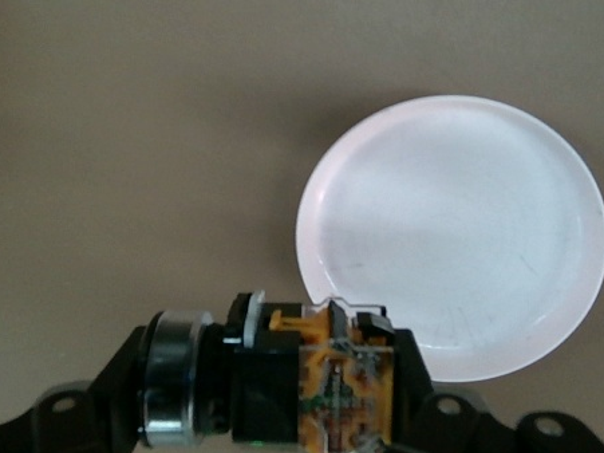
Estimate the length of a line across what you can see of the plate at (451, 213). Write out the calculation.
True size ~ 18.2 cm
Edges: (331, 149), (586, 314)
Apparent size = sqrt((586 - 331)**2 + (314 - 149)**2) = 304 px
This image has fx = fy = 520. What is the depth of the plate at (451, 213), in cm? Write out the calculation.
Distance from the camera = focal length * true size / apparent size = 520 * 18.2 / 304 = 31.1 cm
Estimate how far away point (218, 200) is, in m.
0.36
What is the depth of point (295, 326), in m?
0.14
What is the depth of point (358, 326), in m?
0.14
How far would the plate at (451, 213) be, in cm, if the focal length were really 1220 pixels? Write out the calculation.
Distance from the camera = focal length * true size / apparent size = 1220 * 18.2 / 304 = 73.0 cm
